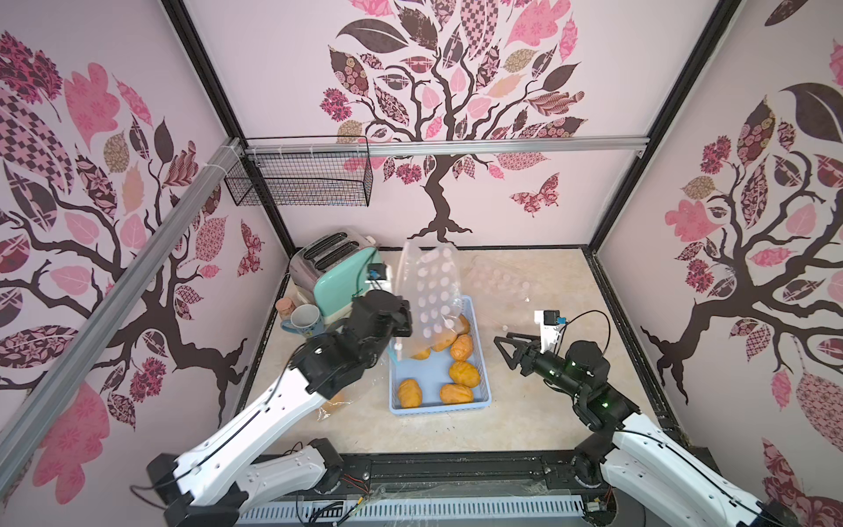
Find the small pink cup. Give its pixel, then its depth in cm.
(285, 306), 92.7 cm
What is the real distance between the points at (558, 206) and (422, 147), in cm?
54.9
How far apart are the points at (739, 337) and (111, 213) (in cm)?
127.3
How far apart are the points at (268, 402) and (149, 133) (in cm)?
61.2
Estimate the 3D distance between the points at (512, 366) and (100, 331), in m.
0.729
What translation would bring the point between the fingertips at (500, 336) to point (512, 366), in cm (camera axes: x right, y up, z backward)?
1.0, -5.0, 7.5
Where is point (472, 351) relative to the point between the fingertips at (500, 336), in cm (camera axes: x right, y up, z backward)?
-4.1, -8.0, -19.0
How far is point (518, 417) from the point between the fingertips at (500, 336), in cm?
26.0
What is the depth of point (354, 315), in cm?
47.6
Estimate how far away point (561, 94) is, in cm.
85.4
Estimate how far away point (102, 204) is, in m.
0.548
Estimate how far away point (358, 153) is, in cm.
91.4
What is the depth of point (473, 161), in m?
1.014
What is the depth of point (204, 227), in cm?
79.9
